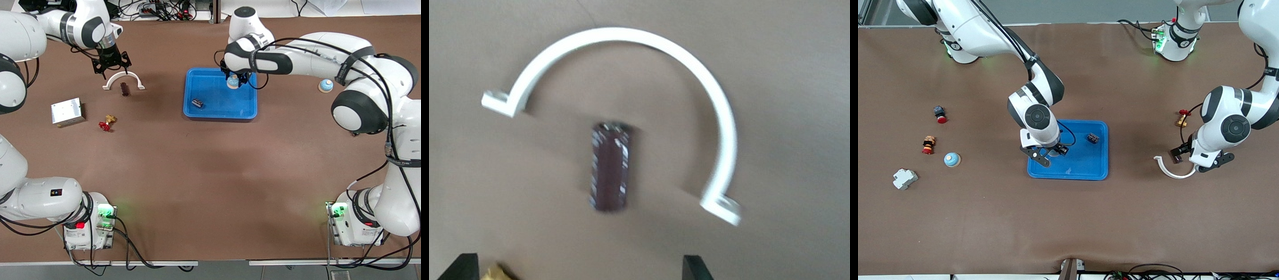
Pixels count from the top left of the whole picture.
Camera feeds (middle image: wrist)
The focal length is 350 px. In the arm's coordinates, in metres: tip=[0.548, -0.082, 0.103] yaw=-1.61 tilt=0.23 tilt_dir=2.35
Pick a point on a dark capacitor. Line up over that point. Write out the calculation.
Dark capacitor: at (609, 167)
Spot straight below the gripper: (607, 198)
Error right in the image ≈ 0.001 m
Error up in the image ≈ 0.024 m
Image right, in the arm's axes = (cos(yaw), sin(yaw)) = (cos(-1.61), sin(-1.61)) = (-0.039, -0.999)
Image up, in the arm's axes = (-sin(yaw), cos(yaw)) = (0.999, -0.039)
Move = error right × image right + error up × image up = 0.001 × (-0.039, -0.999) + 0.024 × (0.999, -0.039) = (0.024, -0.002) m
New position = tip + move = (0.548, -0.082) + (0.024, -0.002) = (0.572, -0.084) m
Distance to move = √(0.024² + (-0.002)²) = 0.024 m
Already lined up (within 0.02 m)? 0.024 ≥ 0.02, so no
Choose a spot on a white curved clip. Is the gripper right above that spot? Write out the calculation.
White curved clip: at (678, 54)
Spot straight below the gripper: (607, 198)
Error right in the image ≈ 0.046 m
Error up in the image ≈ 0.100 m
Image right, in the arm's axes = (cos(yaw), sin(yaw)) = (cos(-1.61), sin(-1.61)) = (-0.039, -0.999)
Image up, in the arm's axes = (-sin(yaw), cos(yaw)) = (0.999, -0.039)
Move = error right × image right + error up × image up = 0.046 × (-0.039, -0.999) + 0.100 × (0.999, -0.039) = (0.098, -0.050) m
New position = tip + move = (0.548, -0.082) + (0.098, -0.050) = (0.646, -0.132) m
Distance to move = √(0.098² + (-0.050)²) = 0.110 m
Lined up (within 0.02 m)? 0.110 ≥ 0.02, so no
